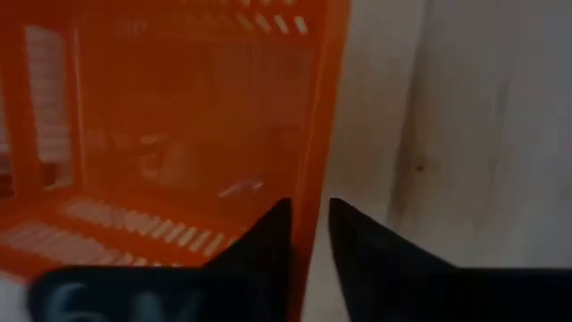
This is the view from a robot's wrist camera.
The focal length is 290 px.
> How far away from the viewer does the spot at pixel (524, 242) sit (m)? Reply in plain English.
The camera is 0.105m from the spot at pixel (524, 242).
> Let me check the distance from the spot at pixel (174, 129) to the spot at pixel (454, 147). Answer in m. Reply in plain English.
Best guess: 0.111m.
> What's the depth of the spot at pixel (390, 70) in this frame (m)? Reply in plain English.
0.103m, roughly.
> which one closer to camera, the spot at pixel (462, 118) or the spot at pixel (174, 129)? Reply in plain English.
The spot at pixel (462, 118) is closer to the camera.
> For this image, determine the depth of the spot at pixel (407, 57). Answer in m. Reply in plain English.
I'd estimate 0.101m.
